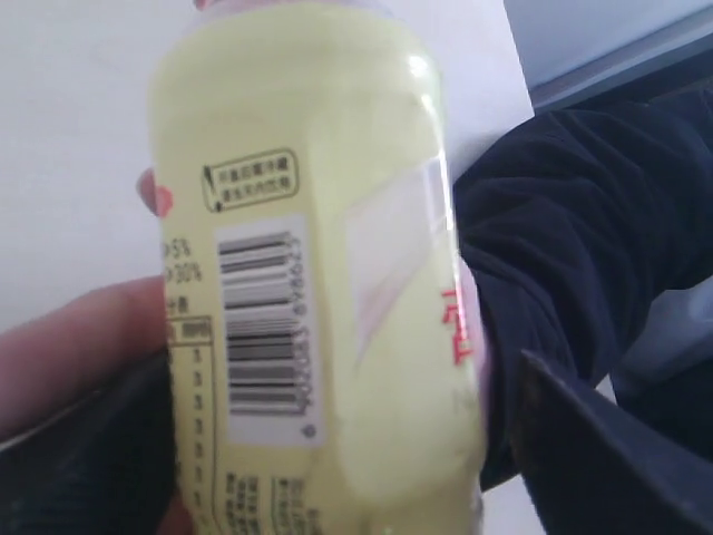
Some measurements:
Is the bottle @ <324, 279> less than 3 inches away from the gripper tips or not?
yes
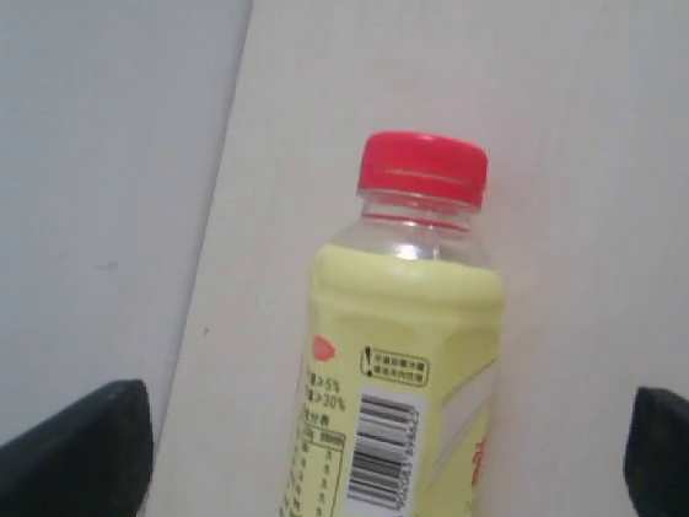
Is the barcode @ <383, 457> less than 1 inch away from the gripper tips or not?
no
